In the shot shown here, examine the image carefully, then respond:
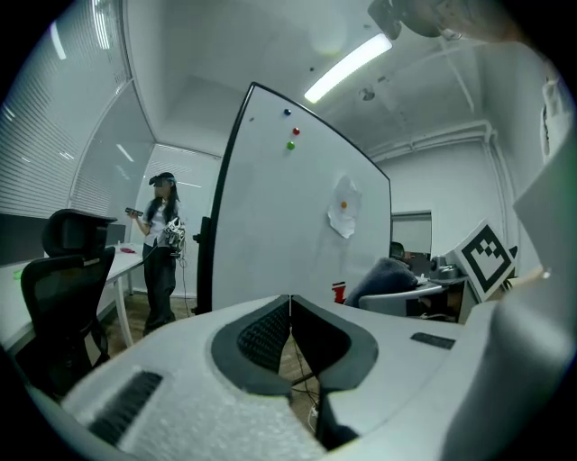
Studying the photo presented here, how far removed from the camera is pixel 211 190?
6.744 ft

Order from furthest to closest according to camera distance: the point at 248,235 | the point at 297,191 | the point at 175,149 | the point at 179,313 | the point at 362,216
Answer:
the point at 175,149 → the point at 179,313 → the point at 362,216 → the point at 297,191 → the point at 248,235

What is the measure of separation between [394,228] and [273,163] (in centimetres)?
264.6

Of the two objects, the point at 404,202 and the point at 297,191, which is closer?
the point at 297,191

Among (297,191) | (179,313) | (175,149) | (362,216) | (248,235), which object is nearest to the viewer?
(248,235)

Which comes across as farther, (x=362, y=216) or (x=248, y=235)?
(x=362, y=216)

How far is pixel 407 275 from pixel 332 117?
3398mm

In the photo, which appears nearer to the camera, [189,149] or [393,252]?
[393,252]

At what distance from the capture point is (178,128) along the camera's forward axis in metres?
1.614

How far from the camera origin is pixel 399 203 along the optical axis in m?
1.993

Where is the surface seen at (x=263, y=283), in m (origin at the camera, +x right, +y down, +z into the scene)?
(-0.078, 0.163, 0.408)

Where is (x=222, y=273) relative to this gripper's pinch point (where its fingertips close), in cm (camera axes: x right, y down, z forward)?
(-19.0, 6.2, 23.5)

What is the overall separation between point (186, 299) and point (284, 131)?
95.74 inches

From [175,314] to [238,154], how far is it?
80.47 inches

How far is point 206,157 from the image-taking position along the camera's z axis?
195.8 cm

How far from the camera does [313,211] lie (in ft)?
1.699

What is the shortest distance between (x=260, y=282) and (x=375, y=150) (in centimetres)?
283.9

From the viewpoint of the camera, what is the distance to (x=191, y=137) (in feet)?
5.786

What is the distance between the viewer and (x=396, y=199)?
2.051m

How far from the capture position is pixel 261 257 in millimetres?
406

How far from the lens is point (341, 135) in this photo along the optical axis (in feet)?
2.101

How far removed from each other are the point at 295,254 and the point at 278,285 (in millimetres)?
122

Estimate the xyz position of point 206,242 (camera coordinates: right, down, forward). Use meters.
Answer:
(-0.215, 0.030, 0.323)

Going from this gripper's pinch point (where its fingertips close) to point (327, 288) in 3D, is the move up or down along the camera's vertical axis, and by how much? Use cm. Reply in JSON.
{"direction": "down", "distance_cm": 19.8}

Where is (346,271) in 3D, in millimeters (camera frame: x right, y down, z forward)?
(287, 199, 627)

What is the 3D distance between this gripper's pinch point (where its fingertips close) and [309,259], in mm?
405

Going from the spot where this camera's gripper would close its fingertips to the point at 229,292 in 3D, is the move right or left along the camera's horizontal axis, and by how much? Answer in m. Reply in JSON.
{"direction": "left", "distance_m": 0.176}
